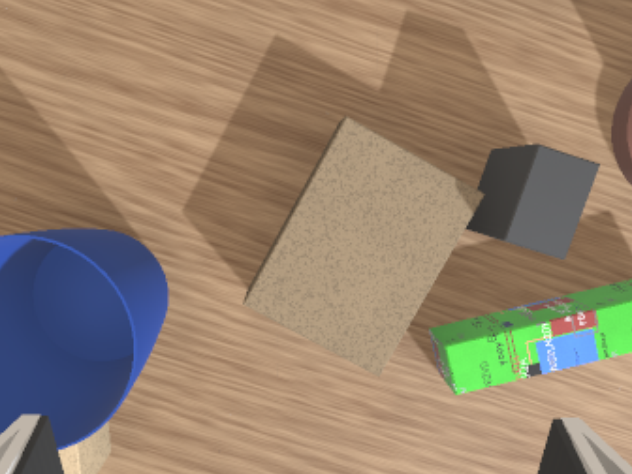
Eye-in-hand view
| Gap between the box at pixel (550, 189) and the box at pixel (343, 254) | 0.8 centimetres |
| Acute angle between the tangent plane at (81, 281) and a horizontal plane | 0° |
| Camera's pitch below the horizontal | 84° |
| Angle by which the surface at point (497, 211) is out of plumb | 0° |
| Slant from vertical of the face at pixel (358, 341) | 90° |
